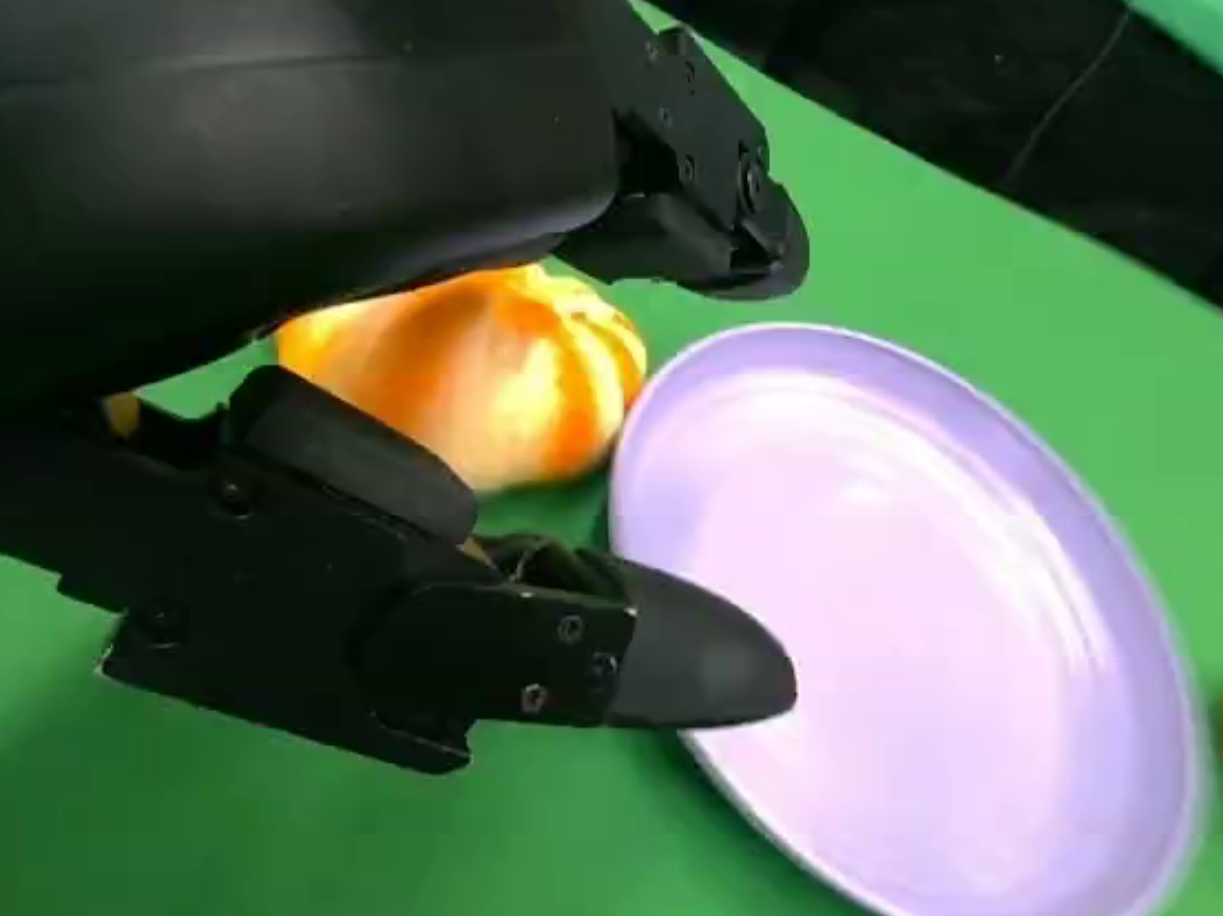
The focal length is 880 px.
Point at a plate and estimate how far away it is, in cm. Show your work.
Location: (985, 760)
Endpoints: (650, 385), (1165, 900)
Size in the image = √((1165 - 650)² + (900 - 385)²) = 728 px
Actual size ≈ 19.4 cm
Distance = focal length × actual size / size in the image = 880 × 19.4 / 728 = 23.5 cm
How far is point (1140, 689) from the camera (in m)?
0.277
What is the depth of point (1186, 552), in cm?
37.7
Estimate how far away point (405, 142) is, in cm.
6.8
